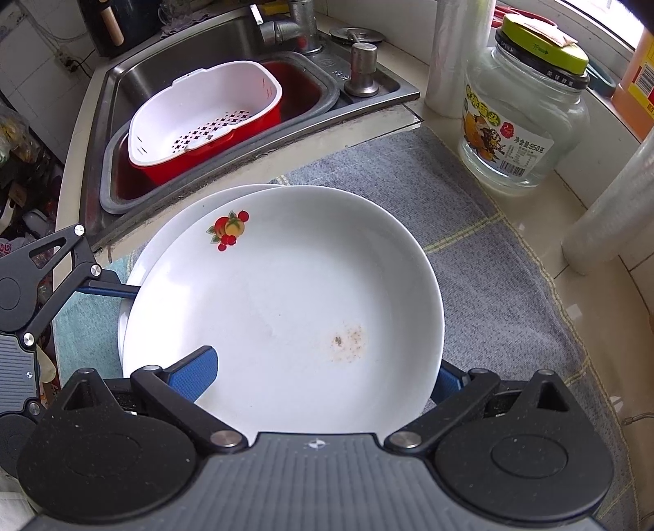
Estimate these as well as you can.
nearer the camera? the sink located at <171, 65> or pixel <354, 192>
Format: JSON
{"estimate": "pixel <354, 192>"}
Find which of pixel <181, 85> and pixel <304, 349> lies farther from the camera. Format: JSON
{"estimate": "pixel <181, 85>"}
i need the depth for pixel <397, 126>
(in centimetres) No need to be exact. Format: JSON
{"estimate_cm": 27}
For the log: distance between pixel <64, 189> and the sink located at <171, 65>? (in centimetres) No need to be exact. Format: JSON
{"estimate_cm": 47}
